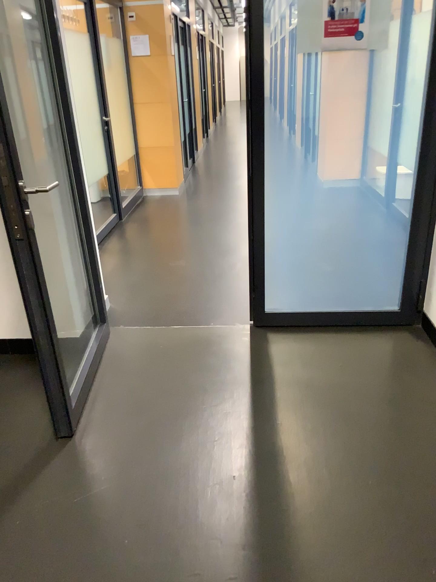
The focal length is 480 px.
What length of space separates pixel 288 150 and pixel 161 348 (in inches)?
49.2

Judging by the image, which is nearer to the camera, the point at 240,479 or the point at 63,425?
the point at 240,479

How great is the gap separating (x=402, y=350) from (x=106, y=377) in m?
1.55

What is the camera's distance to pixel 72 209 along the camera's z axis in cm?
243

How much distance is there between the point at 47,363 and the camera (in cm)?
188

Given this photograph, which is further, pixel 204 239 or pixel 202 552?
pixel 204 239

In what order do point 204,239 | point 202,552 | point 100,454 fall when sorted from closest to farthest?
point 202,552 < point 100,454 < point 204,239

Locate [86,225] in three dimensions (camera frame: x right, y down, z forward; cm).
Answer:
(-70, -32, 256)

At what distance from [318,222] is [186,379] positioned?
107cm

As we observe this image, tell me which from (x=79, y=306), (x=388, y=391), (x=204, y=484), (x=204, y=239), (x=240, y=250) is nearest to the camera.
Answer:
(x=204, y=484)

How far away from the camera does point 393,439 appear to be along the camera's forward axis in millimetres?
1944

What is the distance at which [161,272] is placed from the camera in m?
3.65

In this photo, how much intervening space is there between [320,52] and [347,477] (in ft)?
6.04

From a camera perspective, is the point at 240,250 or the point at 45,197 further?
the point at 240,250

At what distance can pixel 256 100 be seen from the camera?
231 cm

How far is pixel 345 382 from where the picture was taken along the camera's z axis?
7.60 ft

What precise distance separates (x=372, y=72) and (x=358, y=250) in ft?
2.88

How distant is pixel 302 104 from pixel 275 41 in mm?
312

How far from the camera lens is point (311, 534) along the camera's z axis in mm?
1568

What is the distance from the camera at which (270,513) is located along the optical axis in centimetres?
164

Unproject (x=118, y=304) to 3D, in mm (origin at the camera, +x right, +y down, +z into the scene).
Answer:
(-650, 131, 3160)

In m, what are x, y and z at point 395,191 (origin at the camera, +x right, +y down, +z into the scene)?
(0.91, -0.48, 2.45)

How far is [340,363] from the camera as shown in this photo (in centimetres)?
246
